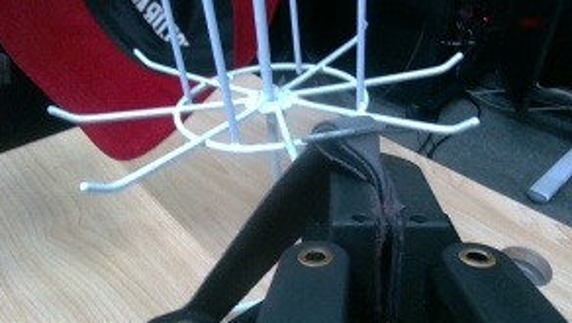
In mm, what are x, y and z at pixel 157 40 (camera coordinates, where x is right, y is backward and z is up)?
(-98, -344, 94)

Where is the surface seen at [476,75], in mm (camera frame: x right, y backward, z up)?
(896, -1925, 405)

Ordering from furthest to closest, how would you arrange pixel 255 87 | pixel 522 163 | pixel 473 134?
pixel 473 134, pixel 522 163, pixel 255 87

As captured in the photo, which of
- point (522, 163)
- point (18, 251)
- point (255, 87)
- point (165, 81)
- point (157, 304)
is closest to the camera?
point (165, 81)

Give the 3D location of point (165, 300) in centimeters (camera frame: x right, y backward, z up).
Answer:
(-10.2, -37.4, -12.0)

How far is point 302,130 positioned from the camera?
0.59 m

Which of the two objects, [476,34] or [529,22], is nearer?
[529,22]

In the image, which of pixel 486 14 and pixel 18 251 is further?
pixel 486 14

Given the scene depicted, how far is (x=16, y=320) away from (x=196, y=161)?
243 millimetres

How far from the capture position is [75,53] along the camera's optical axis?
344mm

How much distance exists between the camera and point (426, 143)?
64.42 inches

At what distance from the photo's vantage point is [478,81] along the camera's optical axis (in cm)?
197.9

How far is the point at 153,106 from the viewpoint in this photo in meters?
0.34

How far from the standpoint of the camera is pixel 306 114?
2.062 feet

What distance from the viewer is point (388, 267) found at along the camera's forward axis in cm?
8.2

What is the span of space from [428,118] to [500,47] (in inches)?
21.60

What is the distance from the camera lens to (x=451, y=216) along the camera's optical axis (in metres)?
0.44

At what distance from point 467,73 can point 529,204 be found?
75.6cm

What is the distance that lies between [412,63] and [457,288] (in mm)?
1697

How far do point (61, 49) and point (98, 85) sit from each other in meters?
0.04

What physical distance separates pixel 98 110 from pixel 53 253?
0.17 meters

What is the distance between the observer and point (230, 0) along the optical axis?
29.9 centimetres

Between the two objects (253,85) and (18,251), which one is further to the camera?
(253,85)
